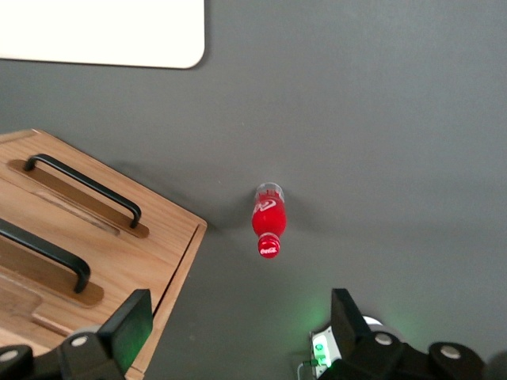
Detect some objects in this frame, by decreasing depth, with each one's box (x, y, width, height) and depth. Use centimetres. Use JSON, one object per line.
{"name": "white board", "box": [0, 0, 204, 69], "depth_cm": 46.1}
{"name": "red Coca-Cola bottle", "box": [252, 183, 35, 76], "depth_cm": 43.9}
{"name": "wooden drawer cabinet", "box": [0, 131, 207, 248], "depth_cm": 27.3}

